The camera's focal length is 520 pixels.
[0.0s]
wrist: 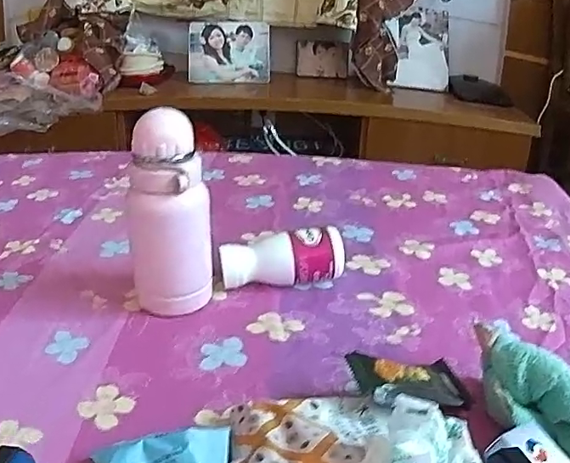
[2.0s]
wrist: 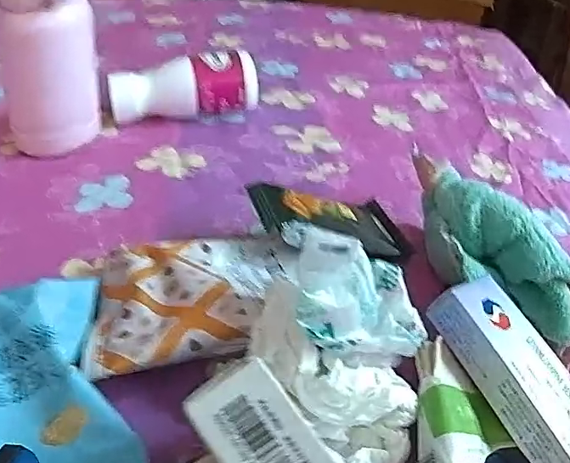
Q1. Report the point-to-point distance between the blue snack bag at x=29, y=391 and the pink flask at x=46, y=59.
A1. 0.22 metres or so.

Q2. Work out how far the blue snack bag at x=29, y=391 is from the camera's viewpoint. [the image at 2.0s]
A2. Somewhere near 0.18 metres.

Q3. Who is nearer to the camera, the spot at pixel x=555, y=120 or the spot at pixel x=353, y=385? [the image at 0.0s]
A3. It's the spot at pixel x=353, y=385.

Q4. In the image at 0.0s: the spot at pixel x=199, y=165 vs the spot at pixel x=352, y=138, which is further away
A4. It's the spot at pixel x=352, y=138.

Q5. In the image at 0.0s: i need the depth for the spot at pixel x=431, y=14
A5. 1.60 metres, roughly.

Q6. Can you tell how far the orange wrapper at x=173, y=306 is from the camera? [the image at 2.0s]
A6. 0.22 metres from the camera.

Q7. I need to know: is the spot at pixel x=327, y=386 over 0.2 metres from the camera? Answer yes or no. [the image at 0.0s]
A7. Yes.

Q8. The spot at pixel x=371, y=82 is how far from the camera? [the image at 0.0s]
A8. Roughly 1.54 metres.

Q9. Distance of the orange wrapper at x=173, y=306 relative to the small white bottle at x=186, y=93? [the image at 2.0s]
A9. Roughly 0.21 metres.

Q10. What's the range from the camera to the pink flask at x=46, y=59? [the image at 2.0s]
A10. Somewhere near 0.30 metres.

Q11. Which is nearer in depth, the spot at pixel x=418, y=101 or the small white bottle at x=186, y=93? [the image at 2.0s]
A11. It's the small white bottle at x=186, y=93.

